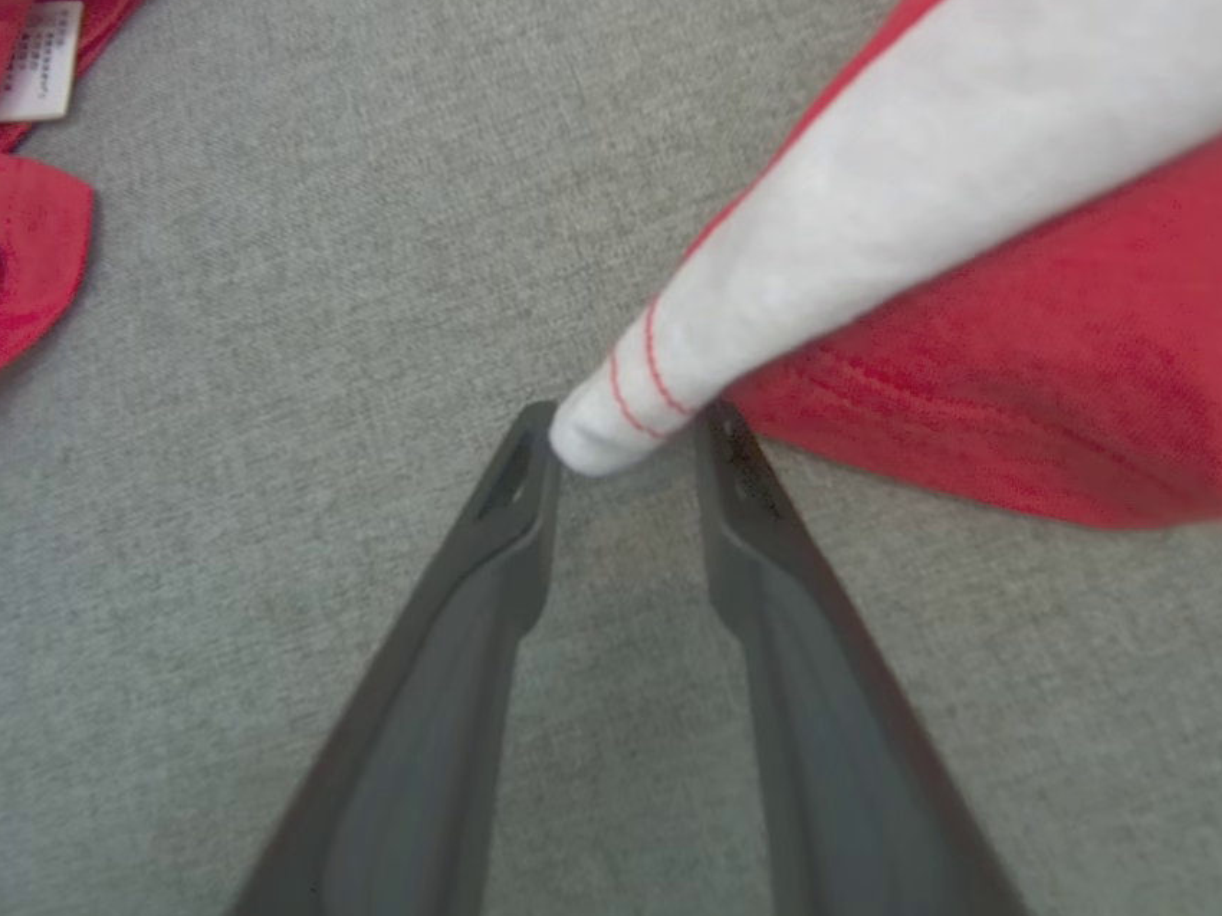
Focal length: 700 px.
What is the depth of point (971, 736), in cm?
10.0
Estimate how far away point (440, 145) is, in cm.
12.7
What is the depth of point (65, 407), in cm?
12.9
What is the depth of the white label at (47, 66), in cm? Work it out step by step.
Actual size ≈ 2.8 cm
Endpoints: (19, 121), (81, 1)
Apparent size = √((81 − 19)² + (121 − 1)²) = 135 px
Distance from the camera = focal length × actual size ÷ apparent size = 700 × 2.8 ÷ 135 = 14.5 cm
